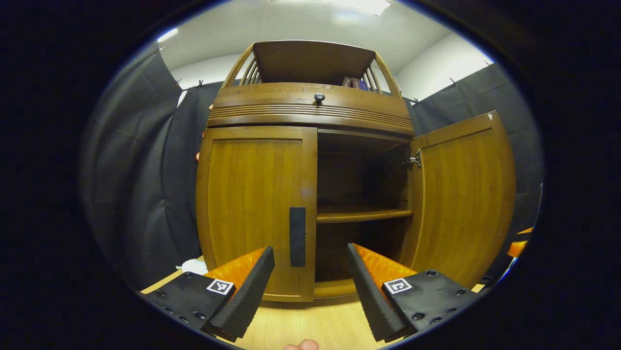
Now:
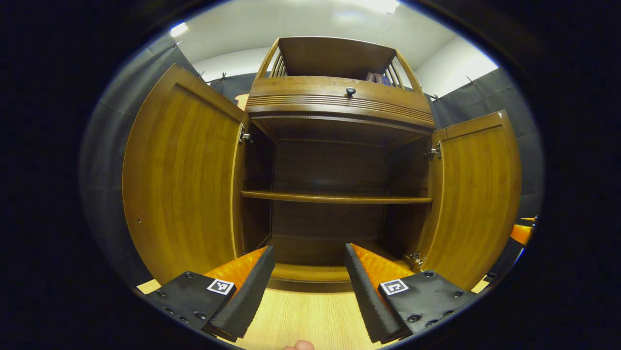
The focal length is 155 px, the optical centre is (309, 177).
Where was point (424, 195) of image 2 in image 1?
[403, 207]
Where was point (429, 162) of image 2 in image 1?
[408, 172]
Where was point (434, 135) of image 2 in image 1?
[413, 142]
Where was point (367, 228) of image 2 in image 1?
[346, 242]
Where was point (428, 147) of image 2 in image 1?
[406, 156]
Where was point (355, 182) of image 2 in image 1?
[330, 195]
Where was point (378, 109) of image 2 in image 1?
[350, 116]
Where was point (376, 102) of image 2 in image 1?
[349, 109]
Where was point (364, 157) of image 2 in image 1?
[339, 168]
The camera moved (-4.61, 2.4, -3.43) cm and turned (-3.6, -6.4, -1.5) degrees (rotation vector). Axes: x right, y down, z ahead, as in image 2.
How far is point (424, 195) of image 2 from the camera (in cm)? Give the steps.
In image 1: (403, 207)
Lens distortion: too large to triangulate
Depth by eye ~ 38.1 cm
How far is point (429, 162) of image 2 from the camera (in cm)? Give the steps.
In image 1: (408, 172)
Lens distortion: too large to triangulate
Depth by eye ~ 36.1 cm
